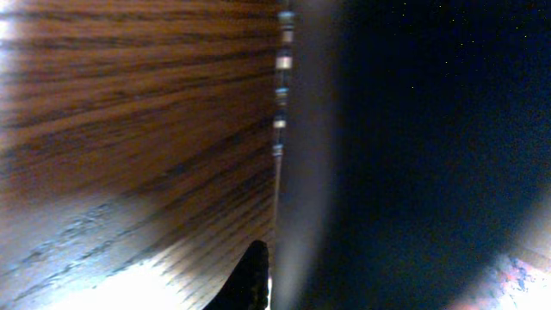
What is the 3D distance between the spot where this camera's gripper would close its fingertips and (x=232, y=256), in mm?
14

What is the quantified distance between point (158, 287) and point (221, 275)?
0.03 m

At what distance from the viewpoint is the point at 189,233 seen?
0.08m

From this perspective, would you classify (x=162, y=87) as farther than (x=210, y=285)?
No

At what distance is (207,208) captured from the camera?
0.259 ft

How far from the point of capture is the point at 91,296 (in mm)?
62

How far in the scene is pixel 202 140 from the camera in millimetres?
69

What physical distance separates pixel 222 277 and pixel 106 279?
42mm

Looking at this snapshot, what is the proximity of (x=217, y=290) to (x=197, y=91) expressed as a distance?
0.07 m

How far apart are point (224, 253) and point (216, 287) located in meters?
0.01

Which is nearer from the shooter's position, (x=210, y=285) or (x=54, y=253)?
(x=54, y=253)

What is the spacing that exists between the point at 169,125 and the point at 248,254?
0.04 meters

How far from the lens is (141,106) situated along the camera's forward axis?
0.180ft

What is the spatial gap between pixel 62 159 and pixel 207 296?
6.8cm

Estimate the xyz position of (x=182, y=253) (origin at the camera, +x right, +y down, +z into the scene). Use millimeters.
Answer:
(-26, 27, 78)

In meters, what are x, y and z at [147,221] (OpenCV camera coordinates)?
(-0.030, 0.015, 0.065)

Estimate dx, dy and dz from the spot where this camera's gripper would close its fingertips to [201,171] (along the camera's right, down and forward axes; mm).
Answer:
(-18, -30, -23)

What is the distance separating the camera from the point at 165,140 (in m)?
0.06

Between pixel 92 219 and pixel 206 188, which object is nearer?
pixel 92 219

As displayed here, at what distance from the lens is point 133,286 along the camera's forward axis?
0.228 ft

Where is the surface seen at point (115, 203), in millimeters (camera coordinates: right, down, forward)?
(-33, 10, 58)

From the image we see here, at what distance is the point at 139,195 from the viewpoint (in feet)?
0.20

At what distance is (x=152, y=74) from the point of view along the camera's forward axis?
0.05 meters
